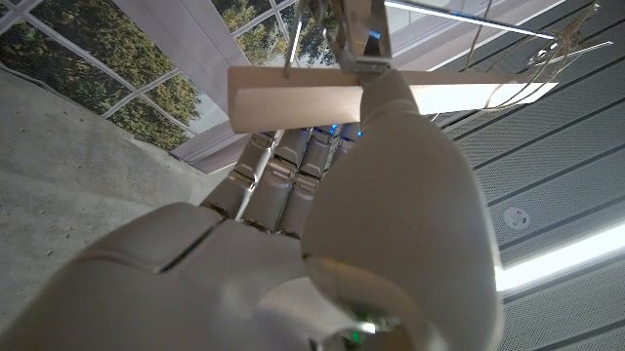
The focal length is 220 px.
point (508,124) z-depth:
125.8 centimetres.
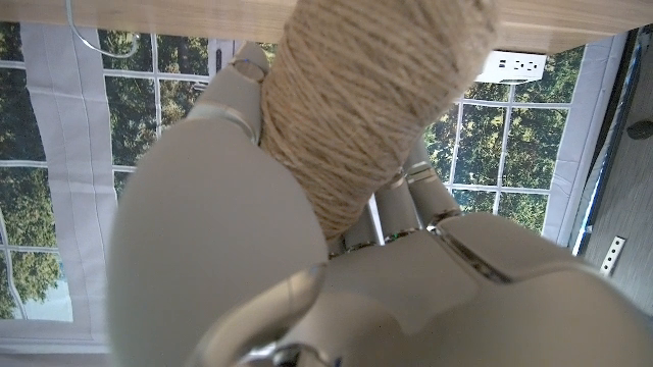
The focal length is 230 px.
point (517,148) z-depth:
59.0 centimetres.
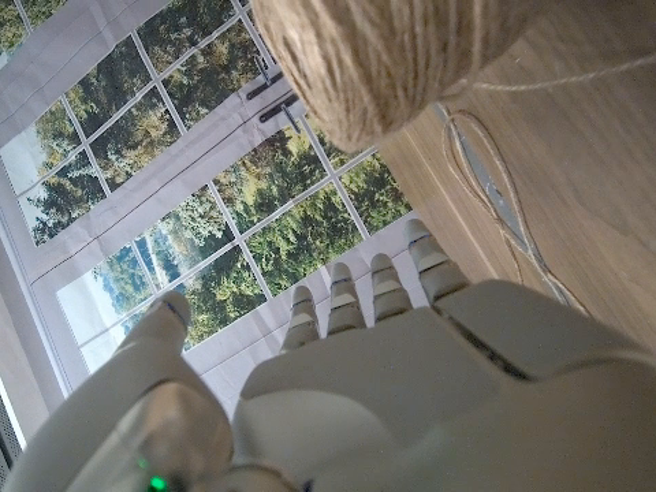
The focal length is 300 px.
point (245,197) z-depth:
54.5 centimetres.
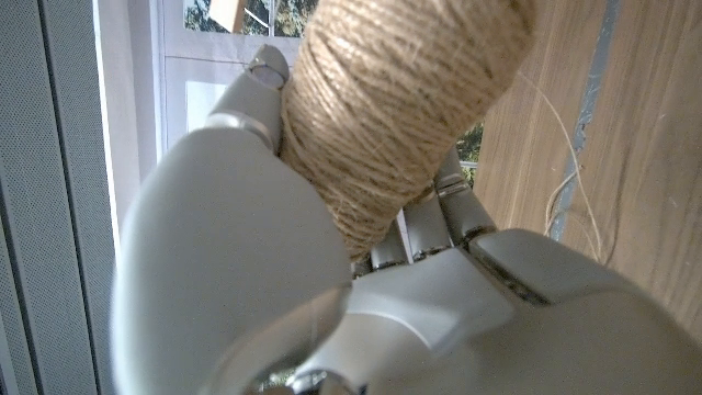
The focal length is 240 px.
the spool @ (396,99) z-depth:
6.6 centimetres.
